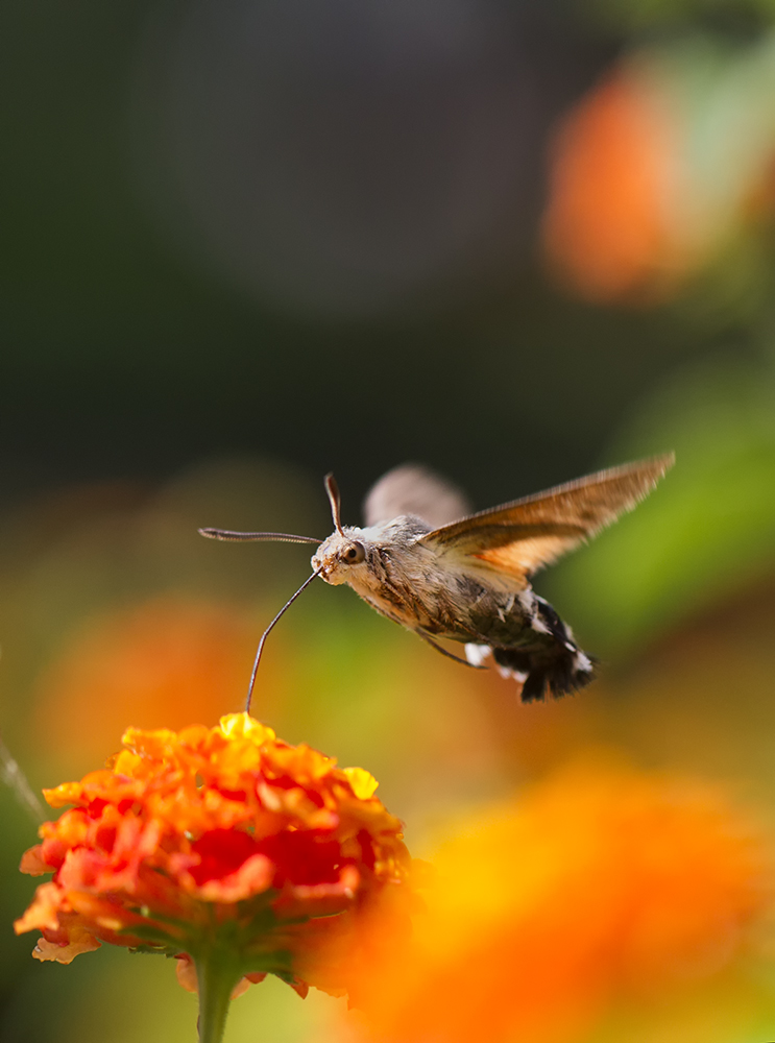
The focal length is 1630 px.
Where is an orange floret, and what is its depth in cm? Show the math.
Position in the image: (219, 854)
Opposite edges: (25, 854), (407, 857)
Size in pixels = sqrt((407 - 25)^2 + (857 - 854)^2) = 382 px
True size: about 3.1 cm
Depth = focal length * true size / size in pixels = 1630 * 3.1 / 382 = 13.2 cm
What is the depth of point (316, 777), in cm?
13.3
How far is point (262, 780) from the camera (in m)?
0.13
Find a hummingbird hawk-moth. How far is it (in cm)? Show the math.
Position in the image: (470, 566)
Opposite edges: (203, 533), (629, 508)
Size in pixels = sqrt((629 - 203)^2 + (533 - 508)^2) = 427 px
True size: about 4.2 cm
Depth = focal length * true size / size in pixels = 1630 * 4.2 / 427 = 16.0 cm
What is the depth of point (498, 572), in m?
0.16
